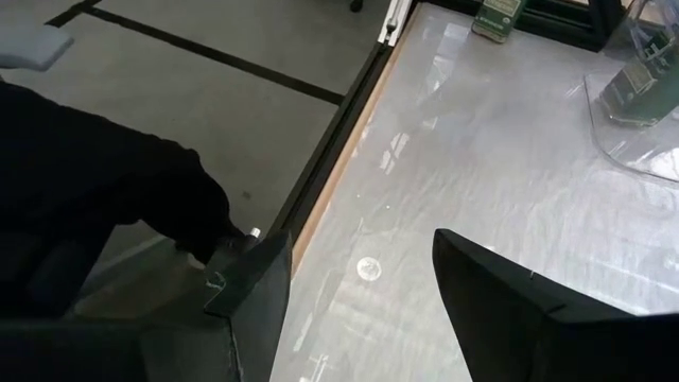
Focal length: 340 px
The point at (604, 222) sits 0.271 m from the camera.
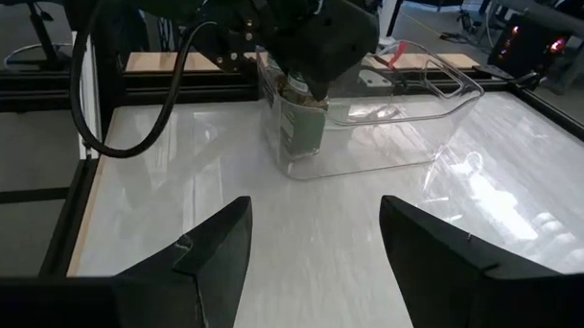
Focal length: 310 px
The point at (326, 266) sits 0.292 m from the camera.
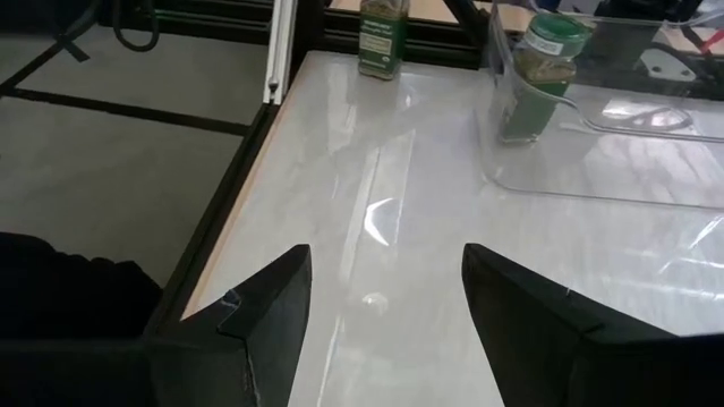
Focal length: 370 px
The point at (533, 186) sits 0.332 m from the camera.
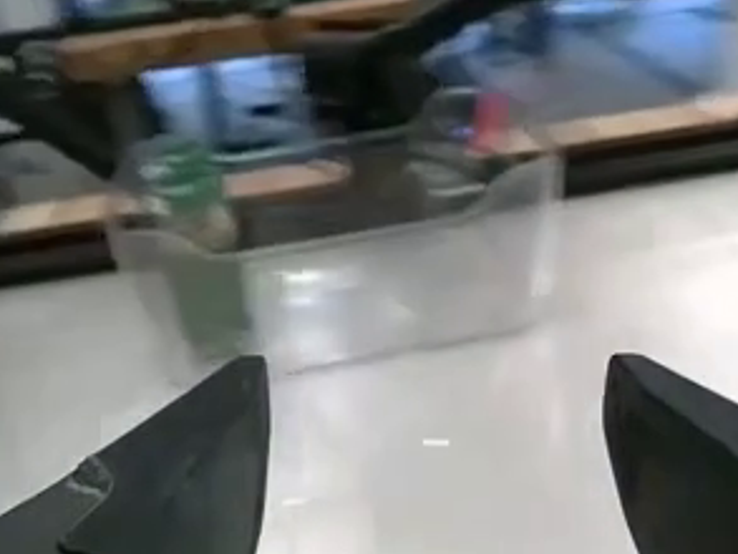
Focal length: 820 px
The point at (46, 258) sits 0.646 m from the camera.
